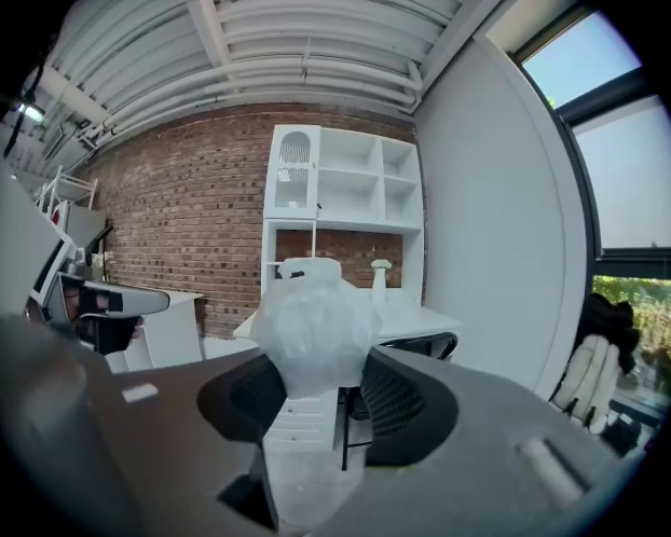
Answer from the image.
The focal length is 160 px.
What's the z-distance of the spot at pixel column 395, row 189 from the camera?
Options: 1085 mm | 546 mm | 2157 mm
Answer: 1085 mm
i need the depth for the spot at pixel column 462, row 352
Options: 105 mm | 910 mm | 215 mm | 442 mm
Answer: 910 mm
whats closer to the camera the spot at pixel column 355, row 317 or the spot at pixel column 231, row 177
Options: the spot at pixel column 355, row 317 | the spot at pixel column 231, row 177
Answer: the spot at pixel column 355, row 317
What's the 3D distance the spot at pixel column 355, row 317 to the spot at pixel column 288, row 160?
Options: 1045 mm | 512 mm
Answer: 1045 mm
From this vantage point, how far off is the spot at pixel column 288, row 160?
Options: 834 mm | 1459 mm | 477 mm
Answer: 834 mm
